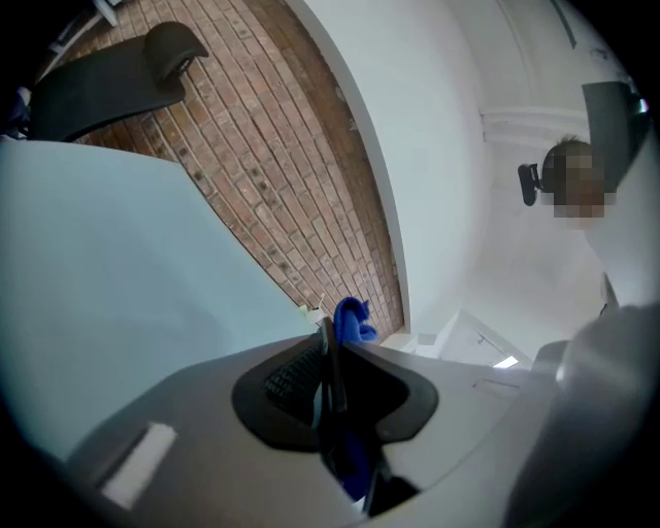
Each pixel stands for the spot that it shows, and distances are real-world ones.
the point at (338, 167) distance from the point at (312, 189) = 16 cm
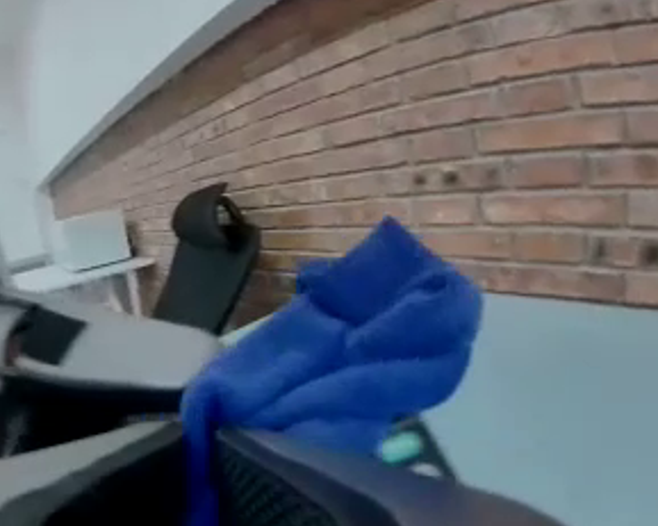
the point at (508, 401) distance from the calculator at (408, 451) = 13 cm
